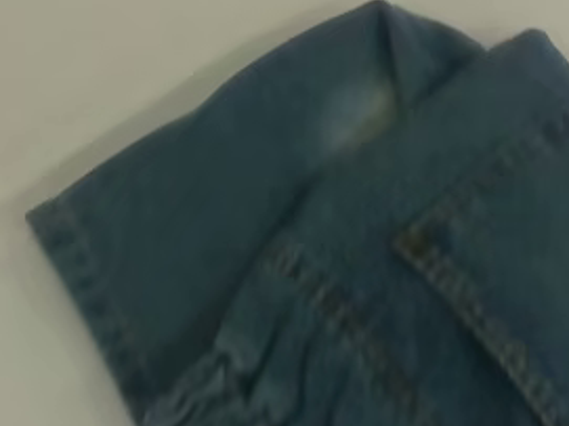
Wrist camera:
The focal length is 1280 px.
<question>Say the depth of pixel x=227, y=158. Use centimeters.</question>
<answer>Close to 56.9 cm.</answer>
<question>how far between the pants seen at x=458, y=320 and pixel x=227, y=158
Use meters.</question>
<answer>That's roughly 0.126 m.</answer>
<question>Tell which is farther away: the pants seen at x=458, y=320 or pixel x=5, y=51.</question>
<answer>Looks like pixel x=5, y=51.</answer>
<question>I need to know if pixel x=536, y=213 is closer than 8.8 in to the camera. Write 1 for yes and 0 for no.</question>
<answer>0</answer>
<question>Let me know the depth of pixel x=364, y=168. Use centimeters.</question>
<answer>Depth: 55.0 cm.</answer>
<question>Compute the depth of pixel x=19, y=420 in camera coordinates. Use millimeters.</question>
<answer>554 mm or so.</answer>
